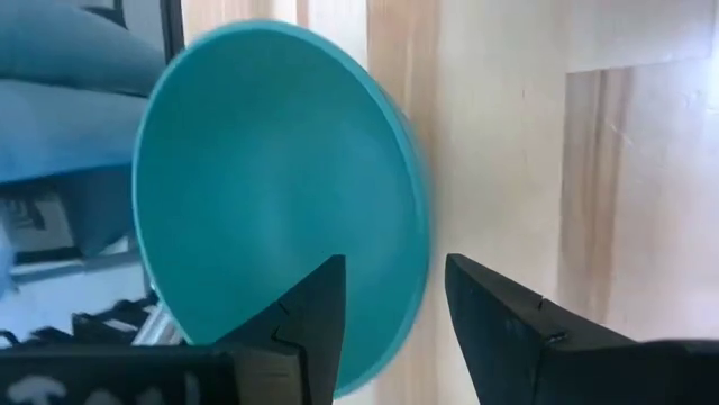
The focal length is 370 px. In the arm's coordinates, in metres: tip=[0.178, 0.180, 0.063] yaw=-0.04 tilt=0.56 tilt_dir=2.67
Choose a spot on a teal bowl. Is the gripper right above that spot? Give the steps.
Teal bowl: at (281, 179)
Where the gripper would land: (462, 224)
Offset right in the image: about -0.100 m
Offset up in the image: about 0.018 m
Image right, in the arm's axes = (cos(yaw), sin(yaw)) = (cos(-0.04), sin(-0.04)) = (0.999, -0.040)
Image up, in the arm's axes = (-sin(yaw), cos(yaw)) = (0.040, 0.999)
Move = offset right * image right + offset up * image up = -0.100 * (0.999, -0.040) + 0.018 * (0.040, 0.999) = (-0.099, 0.022) m
Target = tip + move = (0.178, 0.180) + (-0.099, 0.022) = (0.079, 0.202) m
Length of the move = sqrt((-0.099)^2 + 0.022^2) = 0.101 m
Lined up (within 0.02 m)? 0.101 >= 0.02, so no
